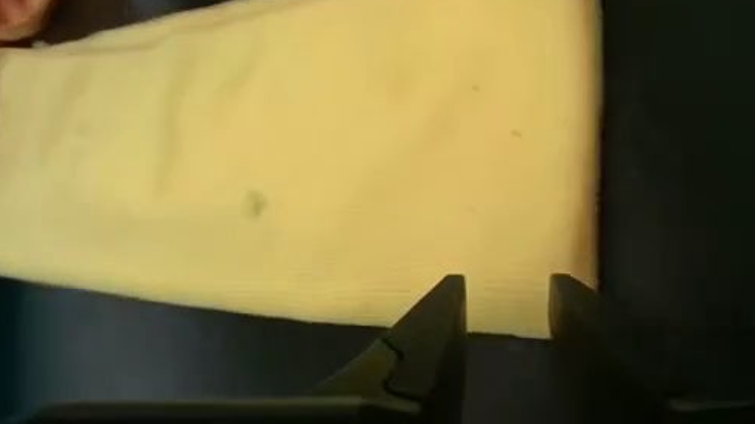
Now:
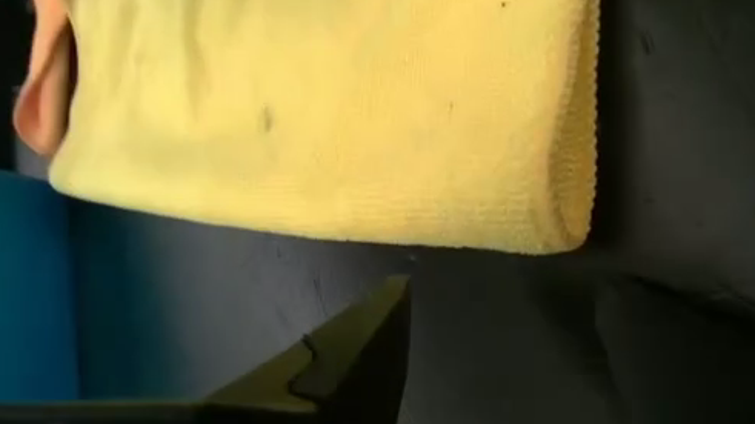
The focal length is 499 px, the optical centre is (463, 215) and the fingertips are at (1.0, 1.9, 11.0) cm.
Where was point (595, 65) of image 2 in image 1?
[597, 191]
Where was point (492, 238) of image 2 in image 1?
[515, 322]
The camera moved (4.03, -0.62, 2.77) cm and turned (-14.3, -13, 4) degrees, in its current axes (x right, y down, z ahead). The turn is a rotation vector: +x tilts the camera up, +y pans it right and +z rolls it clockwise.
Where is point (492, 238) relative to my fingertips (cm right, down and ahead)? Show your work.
Match in image 1: (515, 322)
Lens distortion: small
With the camera's turn undone = (515, 322) rotated by (14.3, 13, -4) degrees = (636, 190)
Shift in x = 636 − 492 = 144 px
Pixels from centre = 636 − 463 = 173 px
Depth = (focal length × move right − pixels from centre × move ahead) / shift = (499 × 4.03 − 173 × 2.77) / 144 = (2010.97 − 479.21) / 144 = 1531.76 / 144 = 10.6 cm
Right of the camera = (x − centre x) × depth / focal length = (492 − 463) × 10.6 / 499 = 0.6 cm
Down from the camera = (y − centre y) × depth / focal length = (238 − 215) × 10.6 / 499 = 0.5 cm
Offset = (right, down, depth) − fingertips = (0.6, 0.5, 10.6) − (1.0, 1.9, 11.0) = (-0.4, -1.4, -0.4) cm
Between the fingers? maybe
